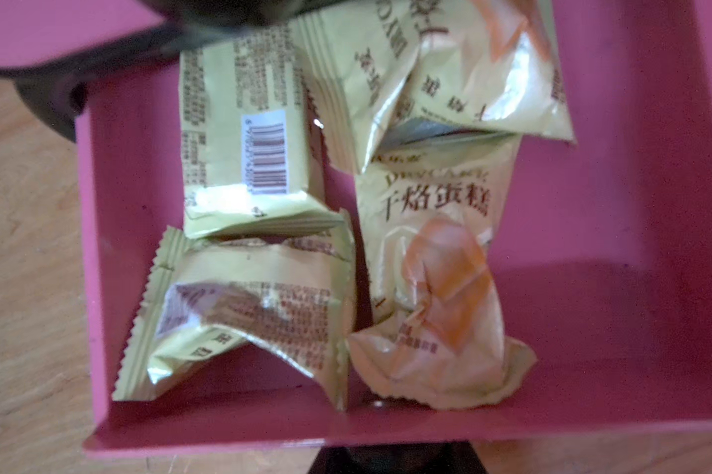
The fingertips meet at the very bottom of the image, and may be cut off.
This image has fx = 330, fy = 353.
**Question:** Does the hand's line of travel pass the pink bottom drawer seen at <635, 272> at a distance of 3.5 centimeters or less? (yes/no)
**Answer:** No.

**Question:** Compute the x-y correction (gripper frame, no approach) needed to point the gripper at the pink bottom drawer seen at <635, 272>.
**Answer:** Right 72 millimeters and up 42 millimeters.

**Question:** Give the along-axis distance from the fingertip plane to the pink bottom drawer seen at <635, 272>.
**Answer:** 28 millimeters.

